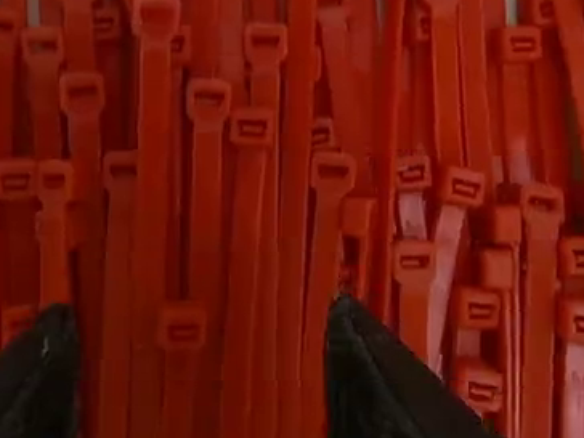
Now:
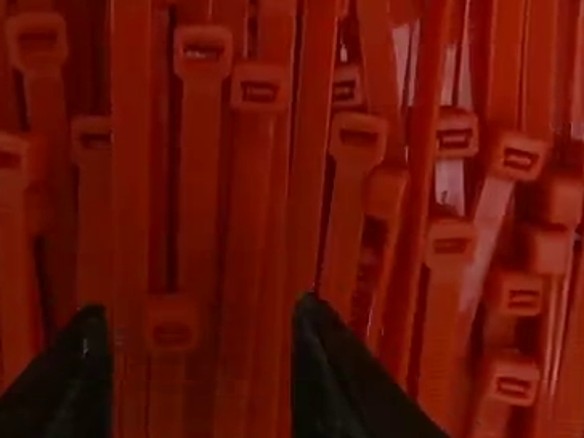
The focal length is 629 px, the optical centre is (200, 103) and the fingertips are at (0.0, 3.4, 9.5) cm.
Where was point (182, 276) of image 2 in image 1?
[191, 284]
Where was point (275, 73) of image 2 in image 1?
[264, 113]
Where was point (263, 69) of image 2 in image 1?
[255, 111]
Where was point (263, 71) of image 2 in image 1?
[255, 112]
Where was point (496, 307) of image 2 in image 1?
[459, 319]
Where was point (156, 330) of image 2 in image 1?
[169, 328]
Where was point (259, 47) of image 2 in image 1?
[252, 98]
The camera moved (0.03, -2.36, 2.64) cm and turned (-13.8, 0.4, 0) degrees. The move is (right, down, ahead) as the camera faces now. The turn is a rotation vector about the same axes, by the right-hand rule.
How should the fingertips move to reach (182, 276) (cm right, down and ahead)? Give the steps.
Match in image 1: (191, 284)
Lens distortion: small
With the camera's turn undone = (191, 284) rotated by (13.8, -0.4, 0) degrees = (187, 128)
Parallax in y = 128 - 276 = -148 px
Pixels from centre = 128 - 103 = 25 px
Depth = (focal length × move down - pixels from centre × move ahead) / parallax = (629 × (-2.36) - 25 × 2.64) / (-148) = (-1484.44 - 66) / (-148) = -1550.44 / (-148) = 10.5 cm
Right of the camera = (x - centre x) × depth / focal length = (182 - 200) × 10.5 / 629 = -0.3 cm
Down from the camera = (y - centre y) × depth / focal length = (276 - 103) × 10.5 / 629 = 2.9 cm
From the fingertips = (right, down, depth) - fingertips = (-0.3, 2.9, 10.5) - (0.0, 3.4, 9.5) = (-0.3, -0.5, 1.0) cm
Between the fingers? maybe
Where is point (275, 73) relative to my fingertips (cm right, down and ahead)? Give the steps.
Match in image 1: (264, 113)
Lens distortion: small
With the camera's turn undone = (264, 113) rotated by (13.8, -0.4, 0) degrees = (261, -41)
Parallax in y = -41 - 73 = -114 px
Pixels from centre = -41 - 103 = -144 px
Depth = (focal length × move down - pixels from centre × move ahead) / parallax = (629 × (-2.36) - (-144) × 2.64) / (-114) = (-1484.44 - (-380.16)) / (-114) = -1104.28 / (-114) = 9.7 cm
Right of the camera = (x - centre x) × depth / focal length = (275 - 200) × 9.7 / 629 = 1.2 cm
Down from the camera = (y - centre y) × depth / focal length = (73 - 103) × 9.7 / 629 = -0.5 cm
From the fingertips = (right, down, depth) - fingertips = (1.2, -0.5, 9.7) - (0.0, 3.4, 9.5) = (1.2, -3.9, 0.2) cm
Between the fingers? no
